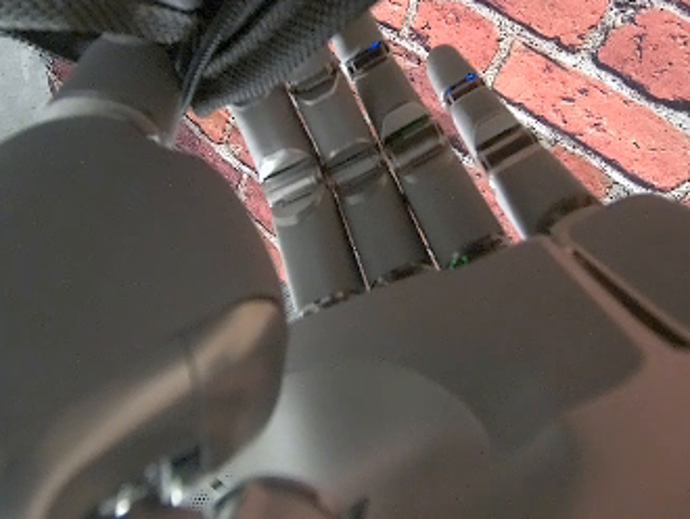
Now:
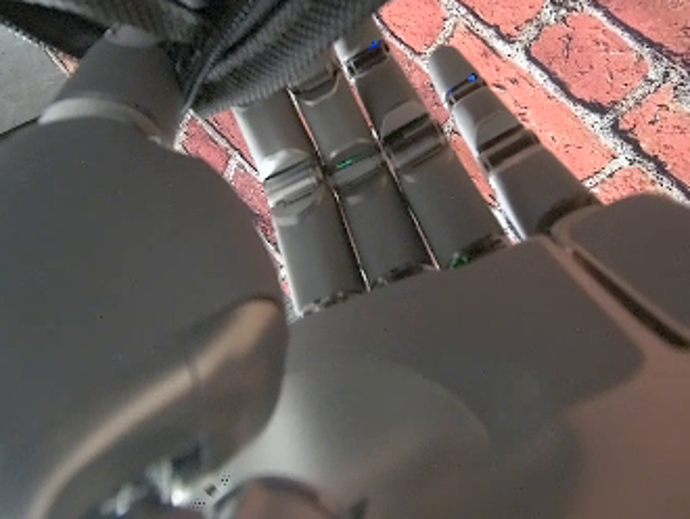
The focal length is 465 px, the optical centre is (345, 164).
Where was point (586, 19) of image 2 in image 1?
[658, 15]
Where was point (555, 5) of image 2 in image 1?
[620, 6]
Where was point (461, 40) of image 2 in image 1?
[519, 59]
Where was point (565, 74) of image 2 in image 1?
[641, 75]
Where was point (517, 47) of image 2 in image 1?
[583, 55]
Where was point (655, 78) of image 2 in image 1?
out of view
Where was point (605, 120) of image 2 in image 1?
out of view
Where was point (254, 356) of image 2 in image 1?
on the gripper
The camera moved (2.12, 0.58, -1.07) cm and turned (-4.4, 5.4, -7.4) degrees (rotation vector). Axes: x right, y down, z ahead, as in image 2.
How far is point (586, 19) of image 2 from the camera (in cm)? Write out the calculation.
Match in image 1: (658, 15)
Lens distortion: small, but non-square pixels can throw off triangulation
Estimated depth ≈ 38.2 cm
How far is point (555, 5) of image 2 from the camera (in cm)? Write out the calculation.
Match in image 1: (620, 6)
Lens distortion: small, but non-square pixels can throw off triangulation
Estimated depth ≈ 38.9 cm
